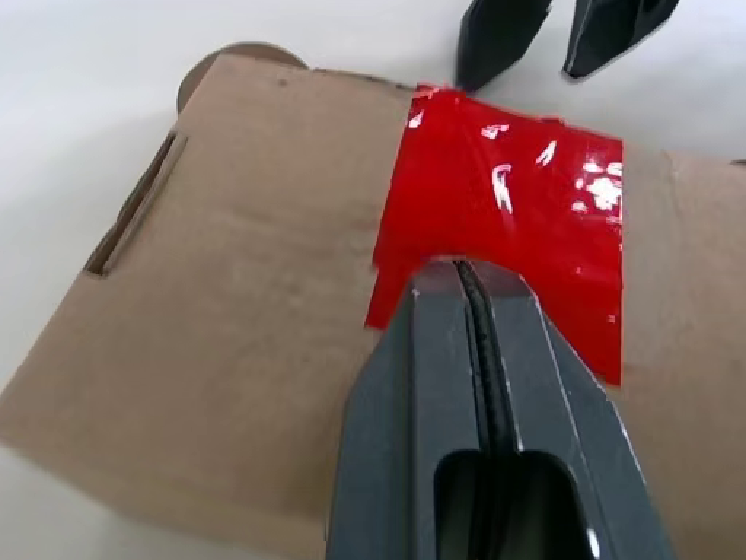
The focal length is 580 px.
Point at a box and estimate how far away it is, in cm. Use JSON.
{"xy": [181, 387], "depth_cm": 8.9}
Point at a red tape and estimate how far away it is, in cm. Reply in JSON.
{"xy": [517, 193], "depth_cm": 11.3}
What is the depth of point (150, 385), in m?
0.09
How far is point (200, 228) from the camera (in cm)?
10.6
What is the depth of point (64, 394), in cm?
8.6
